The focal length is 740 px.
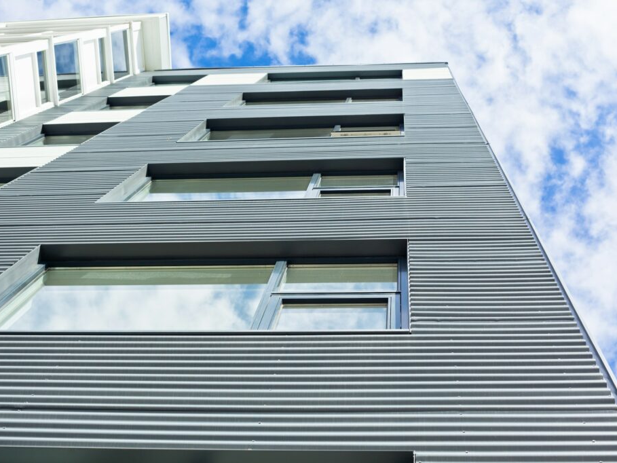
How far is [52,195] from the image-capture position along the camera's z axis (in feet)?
29.4

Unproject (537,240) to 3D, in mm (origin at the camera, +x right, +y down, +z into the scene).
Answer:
(2141, 85, 6984)

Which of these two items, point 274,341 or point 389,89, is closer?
point 274,341

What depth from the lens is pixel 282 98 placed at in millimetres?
15634

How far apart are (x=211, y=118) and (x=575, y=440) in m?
9.62

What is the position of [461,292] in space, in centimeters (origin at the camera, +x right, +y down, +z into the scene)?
(124, 49, 602)

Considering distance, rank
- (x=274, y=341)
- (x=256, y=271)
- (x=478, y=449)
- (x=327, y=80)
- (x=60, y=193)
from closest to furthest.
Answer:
(x=478, y=449)
(x=274, y=341)
(x=256, y=271)
(x=60, y=193)
(x=327, y=80)

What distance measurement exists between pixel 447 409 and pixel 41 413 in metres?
2.61

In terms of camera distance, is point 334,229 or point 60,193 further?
point 60,193

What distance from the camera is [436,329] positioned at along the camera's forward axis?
5469mm

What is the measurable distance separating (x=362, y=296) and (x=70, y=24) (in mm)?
18398

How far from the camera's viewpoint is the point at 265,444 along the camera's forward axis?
174 inches

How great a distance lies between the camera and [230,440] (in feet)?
14.7

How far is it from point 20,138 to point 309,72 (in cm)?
792

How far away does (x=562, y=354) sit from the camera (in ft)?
16.7

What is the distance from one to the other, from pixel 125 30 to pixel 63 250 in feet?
51.4

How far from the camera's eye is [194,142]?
1093 cm

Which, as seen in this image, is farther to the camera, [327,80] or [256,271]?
[327,80]

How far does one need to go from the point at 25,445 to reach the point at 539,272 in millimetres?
4199

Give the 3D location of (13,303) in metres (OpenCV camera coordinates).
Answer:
(-2.65, 0.65, 6.65)

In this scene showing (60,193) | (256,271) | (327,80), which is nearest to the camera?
(256,271)

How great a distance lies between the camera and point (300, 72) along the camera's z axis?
742 inches

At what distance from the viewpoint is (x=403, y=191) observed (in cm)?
891
